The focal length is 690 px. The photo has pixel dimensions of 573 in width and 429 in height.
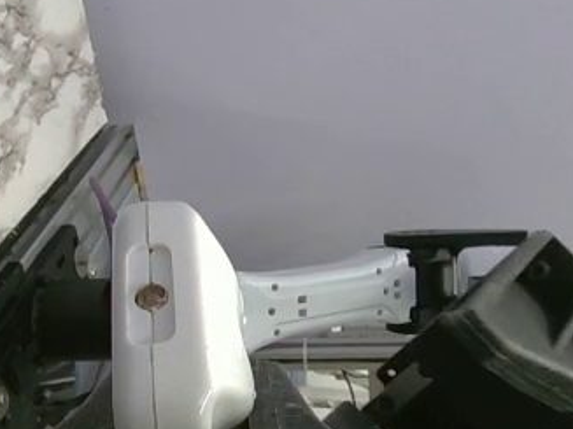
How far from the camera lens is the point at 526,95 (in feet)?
2.300

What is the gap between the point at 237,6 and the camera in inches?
26.75

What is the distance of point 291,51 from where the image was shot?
2.282 feet

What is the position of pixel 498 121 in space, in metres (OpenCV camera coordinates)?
(0.211, -0.091, 0.716)

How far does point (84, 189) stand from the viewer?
61.8 centimetres

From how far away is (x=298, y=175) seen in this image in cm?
75.7

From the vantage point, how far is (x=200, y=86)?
718 millimetres

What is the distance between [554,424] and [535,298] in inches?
1.77

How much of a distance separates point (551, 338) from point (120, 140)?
1.932ft

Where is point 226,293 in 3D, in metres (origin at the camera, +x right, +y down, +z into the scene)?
(-0.010, 0.013, 0.113)

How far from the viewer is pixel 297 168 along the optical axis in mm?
752

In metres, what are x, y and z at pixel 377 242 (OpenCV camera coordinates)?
(0.102, 0.033, 0.786)

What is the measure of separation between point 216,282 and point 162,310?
0.011 m

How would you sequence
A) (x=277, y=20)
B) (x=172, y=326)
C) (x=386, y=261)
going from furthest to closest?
(x=277, y=20) > (x=386, y=261) > (x=172, y=326)

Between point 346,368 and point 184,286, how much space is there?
0.731 m

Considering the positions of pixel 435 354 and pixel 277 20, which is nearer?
pixel 435 354

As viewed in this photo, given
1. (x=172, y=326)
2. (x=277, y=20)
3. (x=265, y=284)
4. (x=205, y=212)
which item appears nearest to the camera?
(x=172, y=326)

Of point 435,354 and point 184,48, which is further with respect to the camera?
point 184,48

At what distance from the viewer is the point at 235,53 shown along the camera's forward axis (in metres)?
0.700

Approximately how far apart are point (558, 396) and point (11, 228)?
0.416 meters

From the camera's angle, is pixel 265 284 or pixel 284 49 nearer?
pixel 265 284

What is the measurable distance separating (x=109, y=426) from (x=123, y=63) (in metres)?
0.652

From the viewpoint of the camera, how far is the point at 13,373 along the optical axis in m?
0.452
